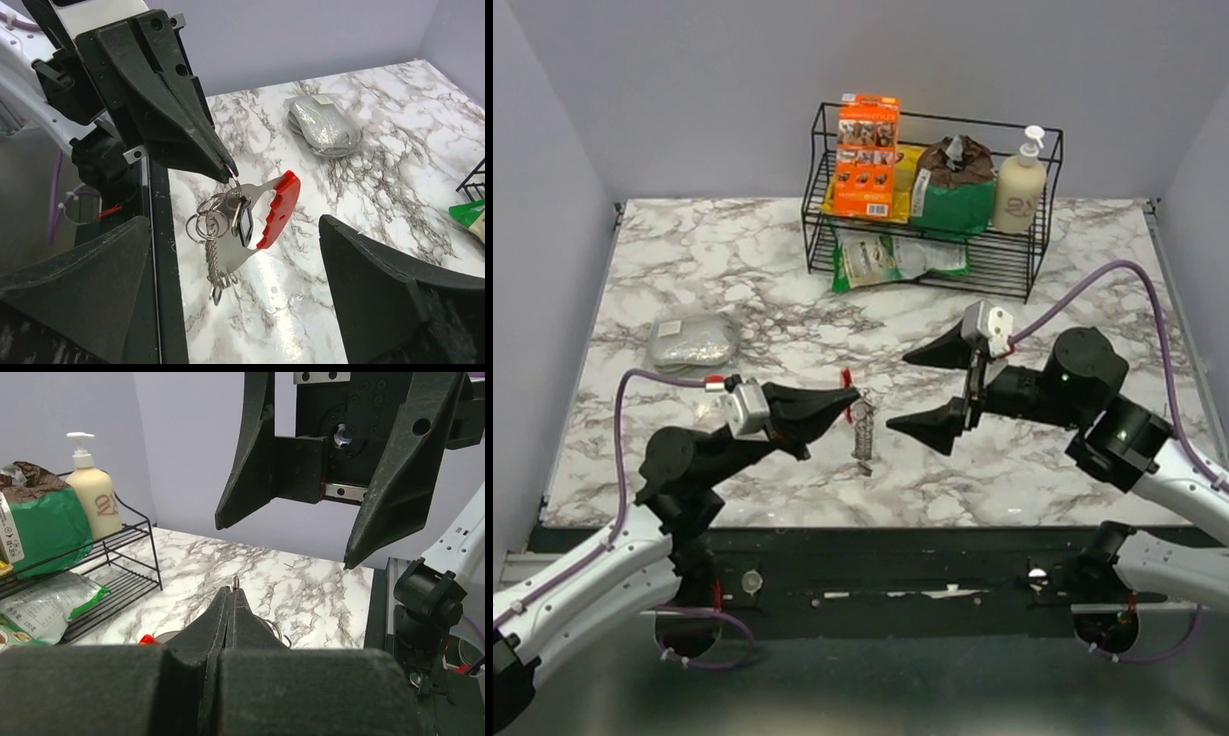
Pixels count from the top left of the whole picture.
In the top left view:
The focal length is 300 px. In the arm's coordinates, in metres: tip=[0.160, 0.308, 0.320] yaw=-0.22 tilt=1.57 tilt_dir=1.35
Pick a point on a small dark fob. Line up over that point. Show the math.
Small dark fob: at (244, 220)
Where the gripper would land: (243, 350)
Gap right in the picture ~ 0.005 m
Gap up in the picture ~ 0.028 m
Picture right, in the arm's axes = (cos(yaw), sin(yaw)) = (cos(-0.22), sin(-0.22)) = (0.976, -0.218)
Picture up, in the arm's axes = (-sin(yaw), cos(yaw)) = (0.218, 0.976)
Move = gap right * picture right + gap up * picture up = 0.005 * (0.976, -0.218) + 0.028 * (0.218, 0.976) = (0.011, 0.026) m
Goal = tip + move = (0.160, 0.308) + (0.011, 0.026) = (0.171, 0.334) m
Length of the move = sqrt(0.011**2 + 0.026**2) = 0.028 m
Already lined up (within 0.02 m)? 0.028 >= 0.02, so no
